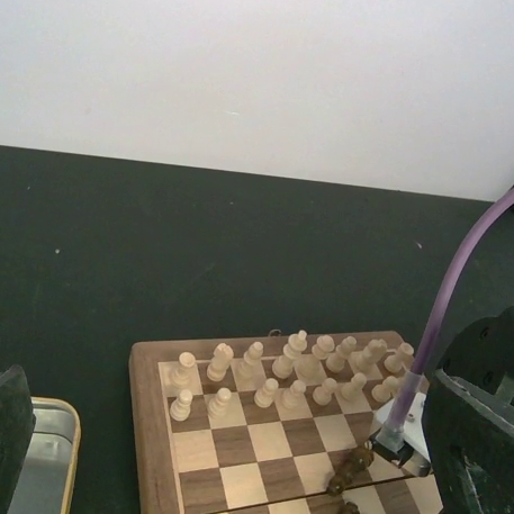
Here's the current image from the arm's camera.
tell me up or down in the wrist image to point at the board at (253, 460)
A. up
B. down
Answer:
B. down
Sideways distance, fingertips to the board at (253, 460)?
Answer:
1.8 centimetres right
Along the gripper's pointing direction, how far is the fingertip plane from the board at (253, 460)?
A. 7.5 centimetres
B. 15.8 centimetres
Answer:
B. 15.8 centimetres
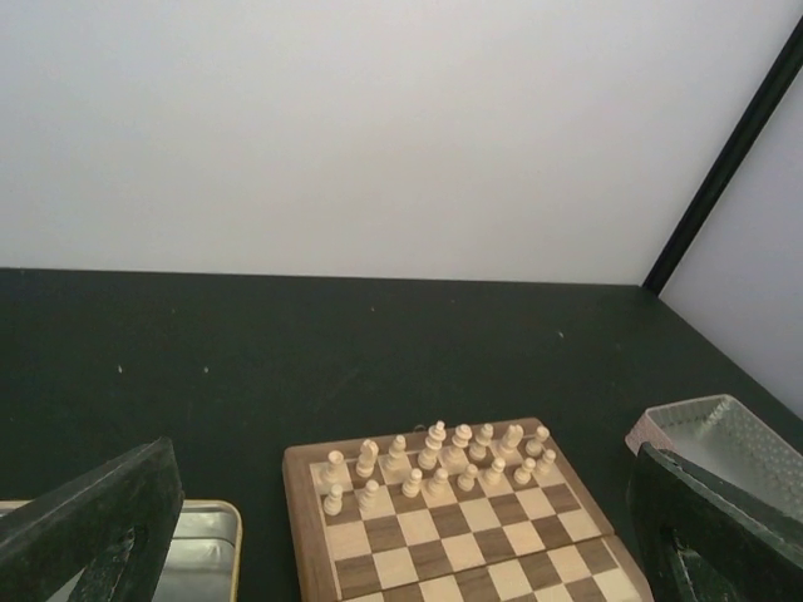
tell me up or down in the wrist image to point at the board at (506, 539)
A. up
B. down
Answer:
B. down
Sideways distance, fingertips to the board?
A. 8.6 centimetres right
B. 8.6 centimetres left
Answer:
A. 8.6 centimetres right
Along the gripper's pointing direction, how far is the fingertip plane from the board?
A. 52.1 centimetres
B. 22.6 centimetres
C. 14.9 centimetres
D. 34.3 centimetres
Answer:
B. 22.6 centimetres
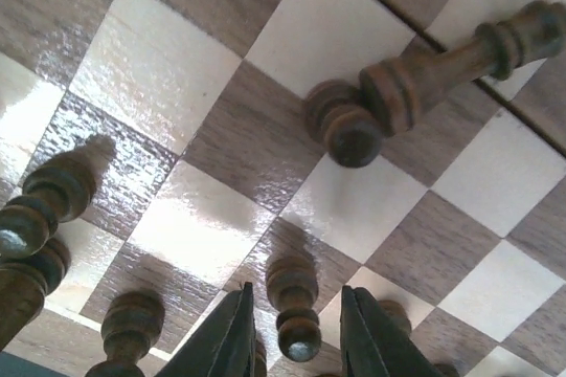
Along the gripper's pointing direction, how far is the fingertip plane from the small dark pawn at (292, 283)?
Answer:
1.5 centimetres
